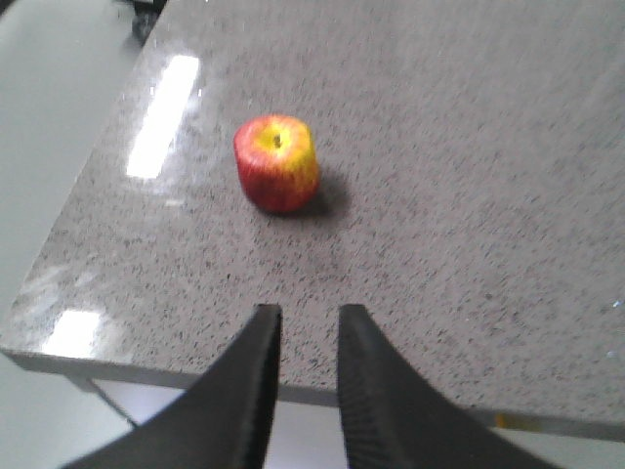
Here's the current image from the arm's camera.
Which has the larger depth value, the spot at pixel (372, 324) or the spot at pixel (122, 285)? Answer in a sentence. Answer: Checking the spot at pixel (372, 324) against the spot at pixel (122, 285), the farther from the camera turns out to be the spot at pixel (122, 285).
Compute the depth of the spot at pixel (527, 23) in camera coordinates. Use inches. Answer in a sentence. Answer: Relative to the camera, the spot at pixel (527, 23) sits at a depth of 24.1 inches.
Report the depth value at the spot at pixel (133, 180). Use inches. Answer in a sentence. Answer: In camera coordinates, the spot at pixel (133, 180) has a depth of 16.7 inches.
Depth to the spot at pixel (176, 283), please. Use inches. Answer in a sentence. Answer: Measured from the camera, the spot at pixel (176, 283) is 14.3 inches away.
